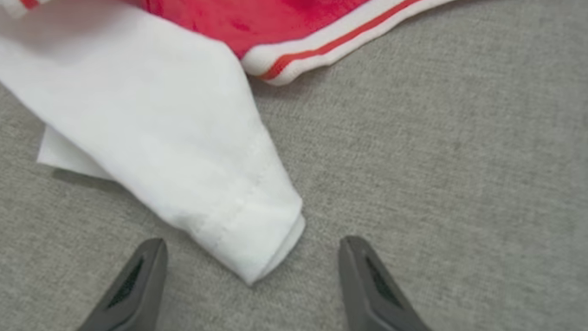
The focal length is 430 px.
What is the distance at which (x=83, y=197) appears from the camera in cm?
12.0

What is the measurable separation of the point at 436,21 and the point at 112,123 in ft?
0.404

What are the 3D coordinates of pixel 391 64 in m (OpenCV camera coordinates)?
(0.032, -0.033, 0.149)

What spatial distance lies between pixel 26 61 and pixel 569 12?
0.594 feet

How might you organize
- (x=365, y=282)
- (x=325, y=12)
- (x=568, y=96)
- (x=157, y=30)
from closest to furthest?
(x=365, y=282), (x=157, y=30), (x=568, y=96), (x=325, y=12)

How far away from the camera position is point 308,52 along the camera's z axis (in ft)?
0.470

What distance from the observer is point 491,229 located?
107 millimetres

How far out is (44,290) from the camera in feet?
0.338

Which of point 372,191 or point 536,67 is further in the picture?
point 536,67

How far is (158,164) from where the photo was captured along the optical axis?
10.0cm

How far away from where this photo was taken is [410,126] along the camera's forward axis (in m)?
0.130

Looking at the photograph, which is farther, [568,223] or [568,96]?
[568,96]

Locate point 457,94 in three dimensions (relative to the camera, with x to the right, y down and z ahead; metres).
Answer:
(0.049, -0.021, 0.138)

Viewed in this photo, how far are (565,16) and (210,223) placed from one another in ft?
0.493

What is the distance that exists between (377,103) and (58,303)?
106 millimetres

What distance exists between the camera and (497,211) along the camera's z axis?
0.360 ft

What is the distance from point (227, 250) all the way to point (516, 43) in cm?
12.3

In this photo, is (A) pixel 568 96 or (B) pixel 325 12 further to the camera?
(B) pixel 325 12

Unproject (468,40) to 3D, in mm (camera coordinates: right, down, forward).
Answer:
(60, -43, 156)

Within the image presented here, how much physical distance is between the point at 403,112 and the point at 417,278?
5.4cm

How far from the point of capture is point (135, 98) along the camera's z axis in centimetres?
10.5

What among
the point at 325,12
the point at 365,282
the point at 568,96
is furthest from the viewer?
the point at 325,12

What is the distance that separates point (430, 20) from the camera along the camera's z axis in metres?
0.166
